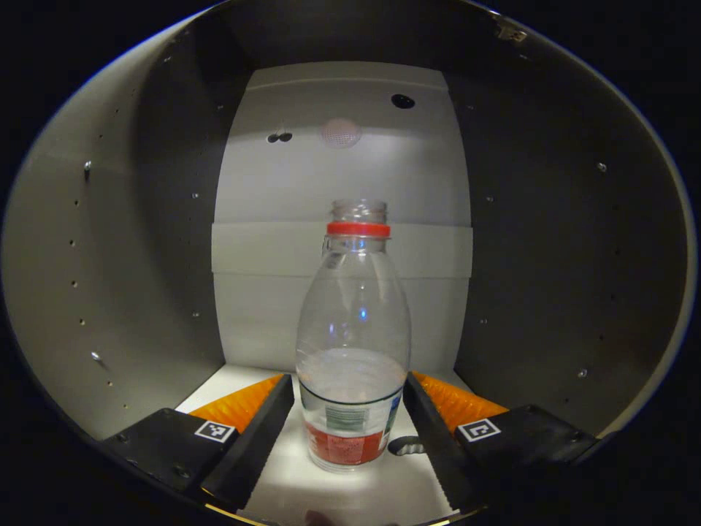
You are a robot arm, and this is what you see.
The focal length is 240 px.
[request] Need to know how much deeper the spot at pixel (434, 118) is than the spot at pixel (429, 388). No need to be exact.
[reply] 17 centimeters.
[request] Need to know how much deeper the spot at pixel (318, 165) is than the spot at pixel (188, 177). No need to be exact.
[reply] 7 centimeters.
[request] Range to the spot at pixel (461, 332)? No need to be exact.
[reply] 30 centimeters.
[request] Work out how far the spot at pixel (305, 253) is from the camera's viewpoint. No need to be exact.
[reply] 29 centimeters.
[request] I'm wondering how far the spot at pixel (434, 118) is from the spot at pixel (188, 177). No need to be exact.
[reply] 36 centimeters.
